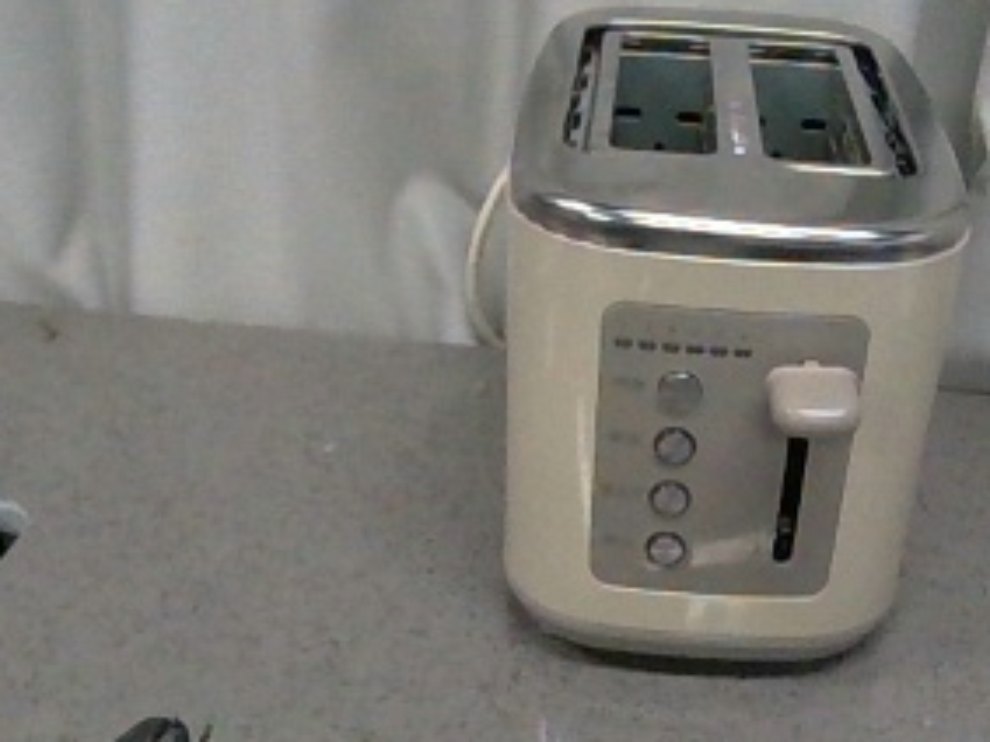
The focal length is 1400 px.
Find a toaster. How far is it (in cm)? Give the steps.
Location: (739, 194)
Edge pixels: (510, 327), (944, 345)
Size in the image = √((944 - 510)² + (345 - 327)²) = 434 px
True size ≈ 14.1 cm
Depth = focal length × true size / size in the image = 1400 × 14.1 / 434 = 45.5 cm
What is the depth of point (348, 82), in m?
0.668
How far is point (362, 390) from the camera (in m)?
0.696
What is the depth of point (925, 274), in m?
0.433
